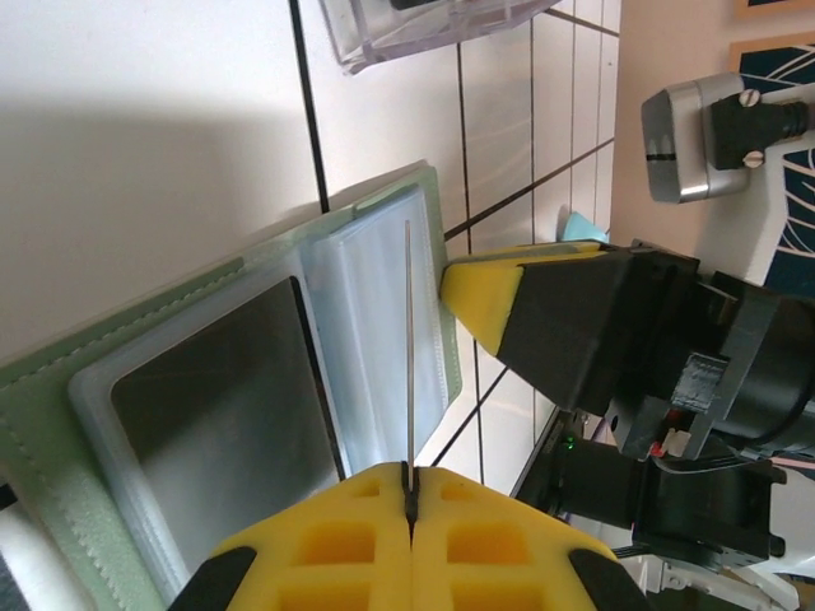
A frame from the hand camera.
Tell me if the card holder located at (51, 421) is on the left or right side of the fingertips as seen in the image.
=> Left
If the thin credit card located at (408, 345) is the reference, is the card holder located at (51, 421) farther from the camera or closer?
=> Closer
Should the dark grey card located at (218, 407) go left or right, in this view, to end up in line with the gripper?
=> Right
Moving the card holder located at (51, 421) toward the thin credit card located at (408, 345): is that a move to the left or to the right in this view?
=> Right
Measured from the camera, is the dark grey card located at (218, 407) closer or farther than the thin credit card located at (408, 345)?
=> Closer
